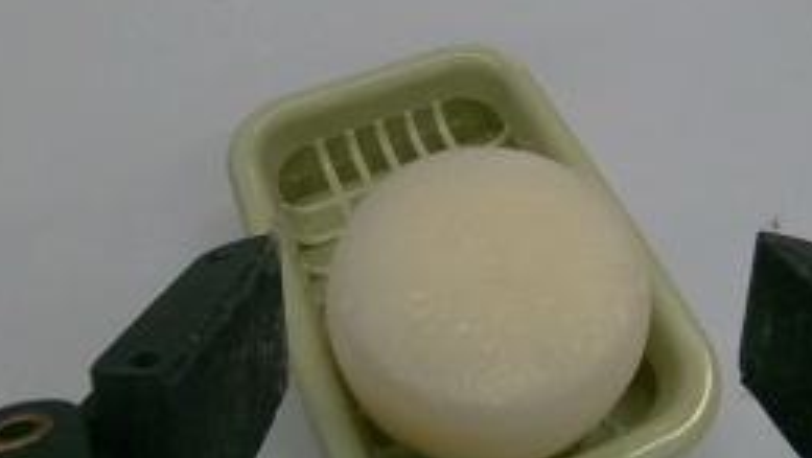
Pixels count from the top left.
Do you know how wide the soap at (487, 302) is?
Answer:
around 6.7 cm
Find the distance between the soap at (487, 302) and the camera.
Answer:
around 13.0 cm
